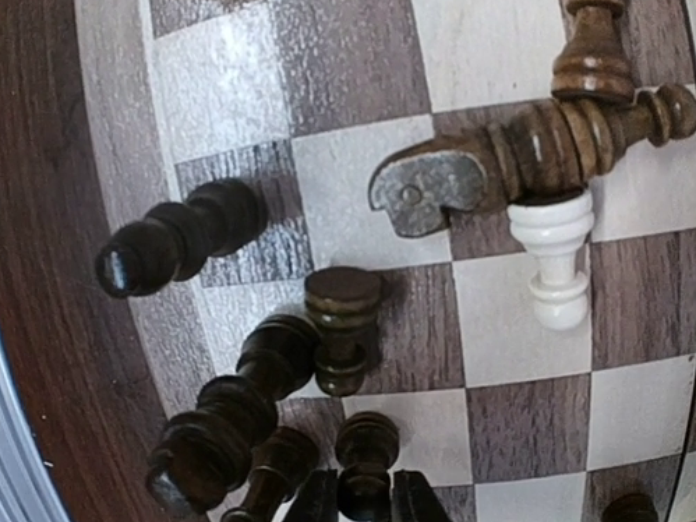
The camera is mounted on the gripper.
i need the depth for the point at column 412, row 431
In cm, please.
about 11.1 cm

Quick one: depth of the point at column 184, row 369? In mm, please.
about 120 mm

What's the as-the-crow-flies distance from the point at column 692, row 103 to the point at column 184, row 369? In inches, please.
about 5.2 in

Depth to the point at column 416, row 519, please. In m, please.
about 0.072 m

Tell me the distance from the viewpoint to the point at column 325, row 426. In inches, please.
about 4.5 in

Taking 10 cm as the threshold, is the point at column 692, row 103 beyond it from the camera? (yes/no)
no

